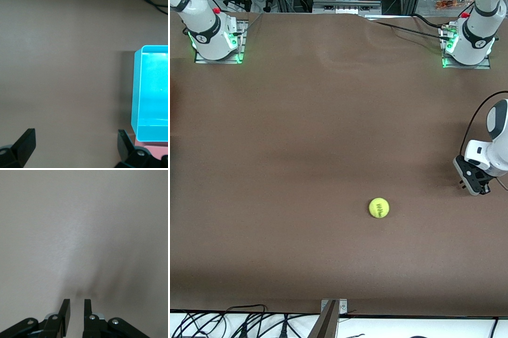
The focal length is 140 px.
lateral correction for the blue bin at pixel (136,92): right
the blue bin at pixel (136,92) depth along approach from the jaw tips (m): 0.321
